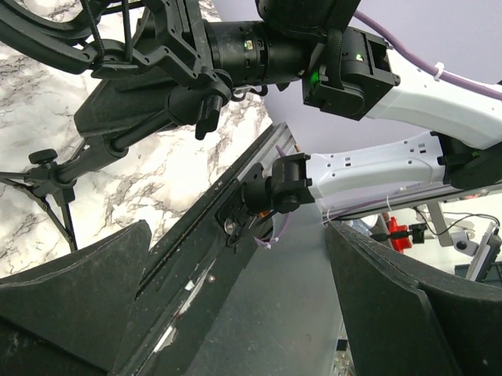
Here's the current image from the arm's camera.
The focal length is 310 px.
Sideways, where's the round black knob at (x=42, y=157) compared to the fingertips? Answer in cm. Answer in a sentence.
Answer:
The left/right gap between the gripper fingers and the round black knob at (x=42, y=157) measures 18.6 cm to the left.
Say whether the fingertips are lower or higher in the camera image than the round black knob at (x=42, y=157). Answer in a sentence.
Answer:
The fingertips are lower in the camera image.
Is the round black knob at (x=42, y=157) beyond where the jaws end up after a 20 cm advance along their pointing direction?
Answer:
No
